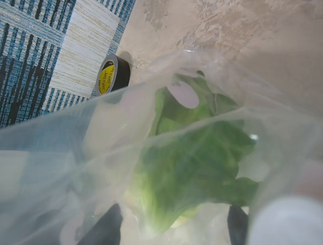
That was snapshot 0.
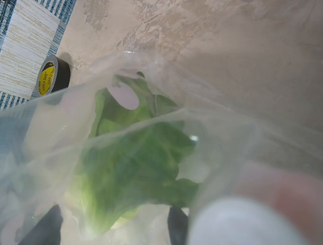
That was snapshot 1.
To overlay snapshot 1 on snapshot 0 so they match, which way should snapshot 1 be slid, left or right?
right
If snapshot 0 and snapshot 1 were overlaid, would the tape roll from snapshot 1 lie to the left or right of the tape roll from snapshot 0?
left
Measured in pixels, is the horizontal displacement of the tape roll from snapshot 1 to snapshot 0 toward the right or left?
right
